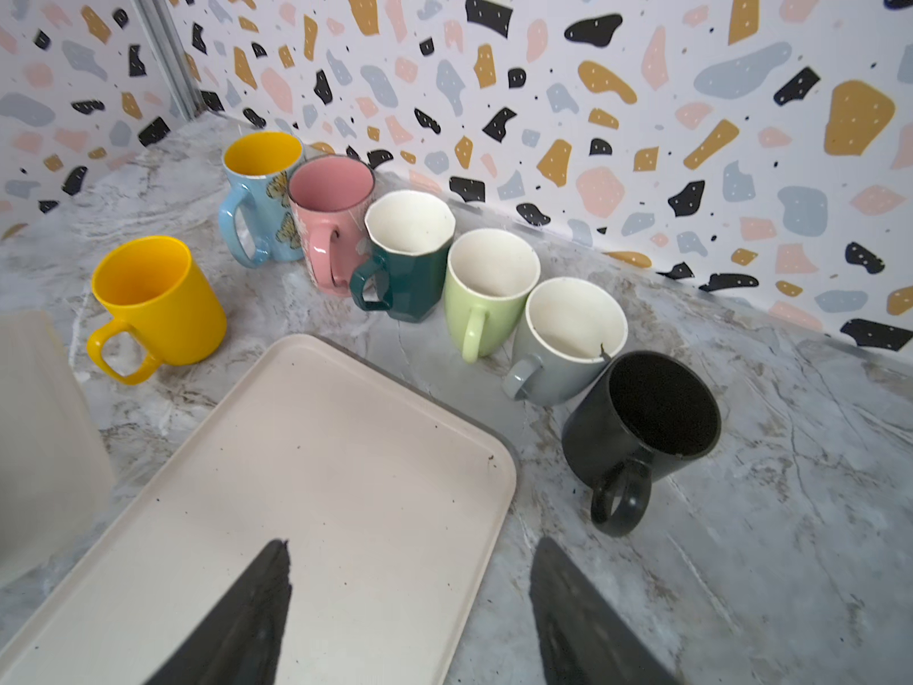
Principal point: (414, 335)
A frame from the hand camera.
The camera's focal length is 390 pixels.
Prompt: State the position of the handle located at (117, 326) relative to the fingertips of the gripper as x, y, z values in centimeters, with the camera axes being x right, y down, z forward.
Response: (-24.7, -6.0, 23.1)

